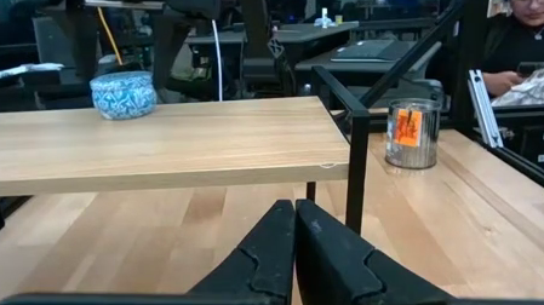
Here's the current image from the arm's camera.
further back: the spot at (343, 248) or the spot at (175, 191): the spot at (175, 191)
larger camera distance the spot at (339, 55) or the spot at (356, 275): the spot at (339, 55)
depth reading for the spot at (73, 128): 35.5 centimeters
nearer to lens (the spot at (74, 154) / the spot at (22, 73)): the spot at (74, 154)
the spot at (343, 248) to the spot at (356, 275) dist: 1.0 centimeters
